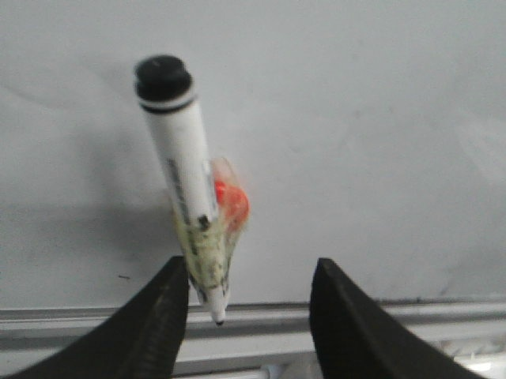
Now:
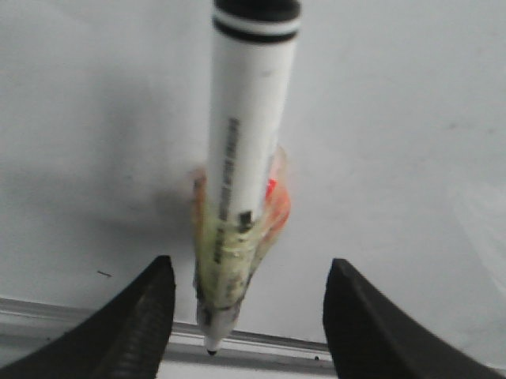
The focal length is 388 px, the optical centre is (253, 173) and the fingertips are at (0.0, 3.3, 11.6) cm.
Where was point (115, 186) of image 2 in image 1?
[113, 211]
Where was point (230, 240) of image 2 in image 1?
[198, 237]
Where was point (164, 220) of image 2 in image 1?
[156, 229]
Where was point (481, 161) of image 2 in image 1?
[392, 133]
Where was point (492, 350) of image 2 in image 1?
[473, 282]
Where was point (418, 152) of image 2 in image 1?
[337, 138]
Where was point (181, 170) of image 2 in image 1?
[158, 190]
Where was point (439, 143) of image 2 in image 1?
[351, 128]
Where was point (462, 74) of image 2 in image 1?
[348, 75]
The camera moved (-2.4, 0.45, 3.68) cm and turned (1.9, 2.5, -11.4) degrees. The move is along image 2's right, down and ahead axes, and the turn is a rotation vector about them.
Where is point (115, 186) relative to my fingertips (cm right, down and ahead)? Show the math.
Same point in image 1: (113, 211)
Lens distortion: small
With the camera's turn undone = (113, 211) rotated by (-1.9, -2.5, 11.4) degrees = (87, 194)
Shift in x = 87 − 115 = -28 px
Pixels from centre = 87 − 253 = -166 px
Depth = (focal length × move right − pixels from centre × move ahead) ÷ shift = (388 × (-2.4) − (-166) × 3.68) ÷ (-28) = (-931.2 − (-610.88)) ÷ (-28) = -320.32 ÷ (-28) = 11.4 cm
Right of the camera = (x − centre x) × depth ÷ focal length = (115 − 253) × 11.4 ÷ 388 = -4.1 cm
Down from the camera = (y − centre y) × depth ÷ focal length = (186 − 173) × 11.4 ÷ 388 = 0.4 cm
Offset = (right, down, depth) − fingertips = (-4.1, 0.4, 11.4) − (0.0, 3.3, 11.6) = (-4.1, -2.9, -0.2) cm
Between the fingers? no
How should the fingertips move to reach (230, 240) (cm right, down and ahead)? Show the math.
Same point in image 1: (198, 237)
Lens distortion: small
With the camera's turn undone = (198, 237) rotated by (-1.9, -2.5, 11.4) degrees = (167, 237)
Shift in x = 167 − 230 = -63 px
Pixels from centre = 167 − 253 = -86 px
Depth = (focal length × move right − pixels from centre × move ahead) ÷ shift = (388 × (-2.4) − (-86) × 3.68) ÷ (-63) = (-931.2 − (-316.48)) ÷ (-63) = -614.72 ÷ (-63) = 9.8 cm
Right of the camera = (x − centre x) × depth ÷ focal length = (230 − 253) × 9.8 ÷ 388 = -0.6 cm
Down from the camera = (y − centre y) × depth ÷ focal length = (240 − 173) × 9.8 ÷ 388 = 1.7 cm
Offset = (right, down, depth) − fingertips = (-0.6, 1.7, 9.8) − (0.0, 3.3, 11.6) = (-0.6, -1.6, -1.8) cm
Between the fingers? no
